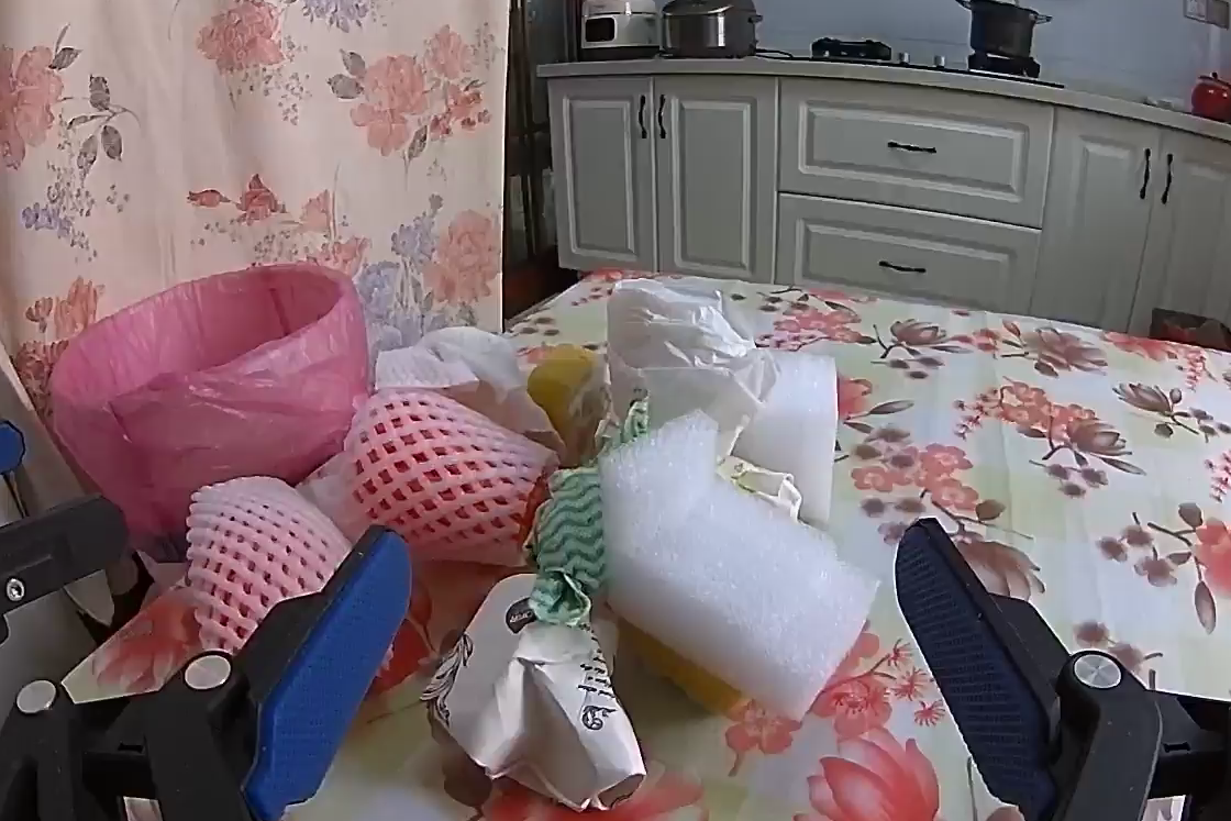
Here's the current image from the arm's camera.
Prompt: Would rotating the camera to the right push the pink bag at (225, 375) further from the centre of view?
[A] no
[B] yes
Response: [B]

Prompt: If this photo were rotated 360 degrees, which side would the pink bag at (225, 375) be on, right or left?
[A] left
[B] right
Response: [A]

